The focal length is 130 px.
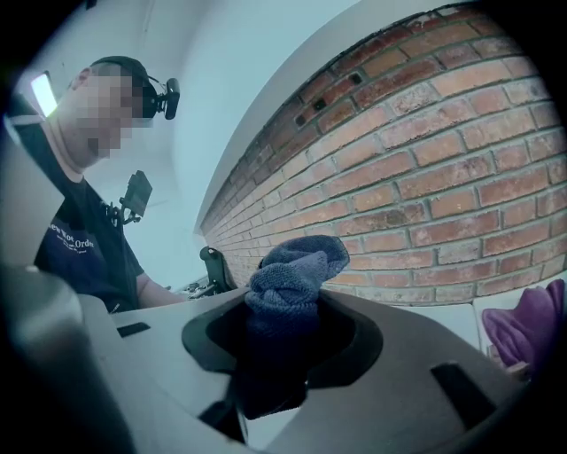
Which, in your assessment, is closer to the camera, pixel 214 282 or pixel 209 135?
pixel 209 135

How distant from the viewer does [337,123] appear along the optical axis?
0.948ft

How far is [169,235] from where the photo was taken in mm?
1886

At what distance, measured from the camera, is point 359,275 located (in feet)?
1.239

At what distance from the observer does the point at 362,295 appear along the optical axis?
38.4 centimetres

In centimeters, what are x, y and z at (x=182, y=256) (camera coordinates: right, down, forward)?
(-171.1, 56.7, 195.2)

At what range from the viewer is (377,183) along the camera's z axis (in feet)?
0.900

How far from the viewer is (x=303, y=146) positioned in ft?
1.256

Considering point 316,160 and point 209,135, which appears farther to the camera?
point 209,135

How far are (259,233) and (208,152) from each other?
50.0cm

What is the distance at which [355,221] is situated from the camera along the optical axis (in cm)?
34.3

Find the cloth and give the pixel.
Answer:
[292,279]

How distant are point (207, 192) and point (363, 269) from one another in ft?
2.996

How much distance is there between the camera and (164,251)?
1.797 metres

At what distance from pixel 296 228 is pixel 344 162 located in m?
0.289

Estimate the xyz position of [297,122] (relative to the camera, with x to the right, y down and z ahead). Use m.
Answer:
(0.049, -0.320, 0.364)

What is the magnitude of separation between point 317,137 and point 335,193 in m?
0.171

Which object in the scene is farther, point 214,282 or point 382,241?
point 214,282
